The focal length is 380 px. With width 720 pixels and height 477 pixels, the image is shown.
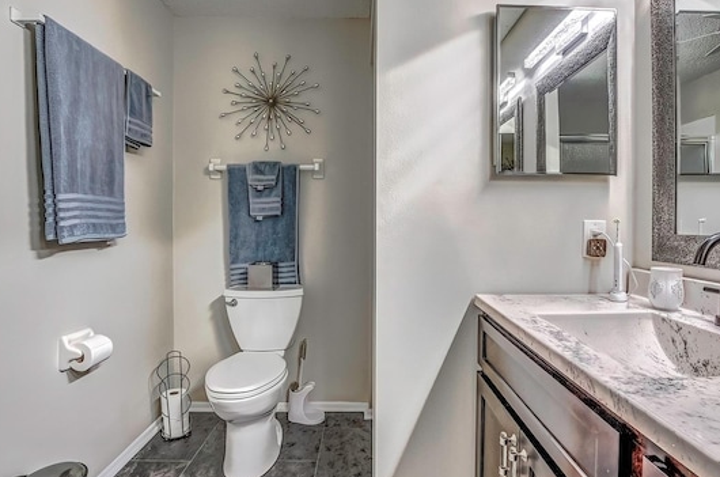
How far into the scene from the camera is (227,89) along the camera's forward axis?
7.49 ft

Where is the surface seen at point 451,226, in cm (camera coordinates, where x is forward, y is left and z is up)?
(132, -32, 4)

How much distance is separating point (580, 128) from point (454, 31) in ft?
1.82

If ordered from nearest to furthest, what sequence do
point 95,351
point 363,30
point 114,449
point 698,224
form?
point 698,224
point 95,351
point 114,449
point 363,30

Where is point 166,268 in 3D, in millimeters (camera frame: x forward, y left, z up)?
(2240, 1125, -171)

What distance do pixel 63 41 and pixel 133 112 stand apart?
0.47 m

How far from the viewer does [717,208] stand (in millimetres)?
1036

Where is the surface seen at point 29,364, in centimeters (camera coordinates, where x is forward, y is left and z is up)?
(134, 113, -43)

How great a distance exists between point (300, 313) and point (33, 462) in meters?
1.26

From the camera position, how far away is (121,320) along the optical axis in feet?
5.98

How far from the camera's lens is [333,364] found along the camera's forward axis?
7.67 feet

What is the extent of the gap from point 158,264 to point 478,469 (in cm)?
187

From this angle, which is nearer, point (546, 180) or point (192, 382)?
point (546, 180)

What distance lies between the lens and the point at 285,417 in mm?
2263

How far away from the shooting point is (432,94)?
130 centimetres

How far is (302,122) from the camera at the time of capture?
7.48 ft

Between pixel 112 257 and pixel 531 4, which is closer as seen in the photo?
pixel 531 4

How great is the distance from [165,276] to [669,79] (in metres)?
2.48

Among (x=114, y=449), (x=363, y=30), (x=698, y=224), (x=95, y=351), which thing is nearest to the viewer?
(x=698, y=224)

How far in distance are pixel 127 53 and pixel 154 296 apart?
125 cm

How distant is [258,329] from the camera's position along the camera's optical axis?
2134mm

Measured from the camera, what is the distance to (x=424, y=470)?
134 centimetres

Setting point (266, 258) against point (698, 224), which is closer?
point (698, 224)
